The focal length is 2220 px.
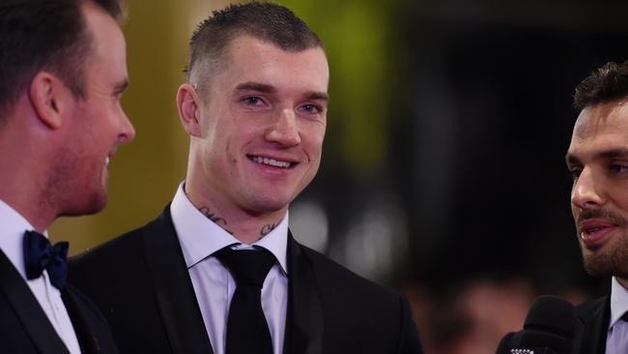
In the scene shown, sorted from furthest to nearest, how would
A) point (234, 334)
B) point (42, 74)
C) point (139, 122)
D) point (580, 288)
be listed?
point (580, 288) > point (139, 122) > point (234, 334) > point (42, 74)

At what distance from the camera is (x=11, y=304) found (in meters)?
3.72

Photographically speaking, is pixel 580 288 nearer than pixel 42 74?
No

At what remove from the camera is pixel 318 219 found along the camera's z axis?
42.2 ft

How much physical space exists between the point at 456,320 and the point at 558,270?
2.70 meters

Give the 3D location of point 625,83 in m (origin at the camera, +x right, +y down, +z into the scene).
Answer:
(0.77, -0.23, 5.50)

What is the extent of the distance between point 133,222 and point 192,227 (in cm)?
324

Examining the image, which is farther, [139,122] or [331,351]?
[139,122]

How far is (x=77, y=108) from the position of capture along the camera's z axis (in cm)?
399

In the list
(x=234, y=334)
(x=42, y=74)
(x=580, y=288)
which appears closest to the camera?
(x=42, y=74)

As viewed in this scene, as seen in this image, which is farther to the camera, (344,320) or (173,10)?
(173,10)

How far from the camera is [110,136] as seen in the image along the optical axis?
4114mm

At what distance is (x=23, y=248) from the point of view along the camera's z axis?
12.7ft

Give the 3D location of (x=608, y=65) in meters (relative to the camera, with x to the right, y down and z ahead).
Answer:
(0.76, -0.29, 5.73)

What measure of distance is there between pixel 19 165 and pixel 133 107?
4512mm

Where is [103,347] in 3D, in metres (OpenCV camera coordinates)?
(-0.41, 0.33, 4.30)

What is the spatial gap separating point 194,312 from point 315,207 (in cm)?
801

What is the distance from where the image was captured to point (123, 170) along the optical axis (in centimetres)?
832

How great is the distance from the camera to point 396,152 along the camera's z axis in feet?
43.5

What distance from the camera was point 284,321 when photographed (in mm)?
5080

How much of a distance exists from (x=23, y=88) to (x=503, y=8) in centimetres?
944

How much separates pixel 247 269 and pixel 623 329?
0.94 m

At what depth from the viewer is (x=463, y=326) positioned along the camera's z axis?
9913 mm
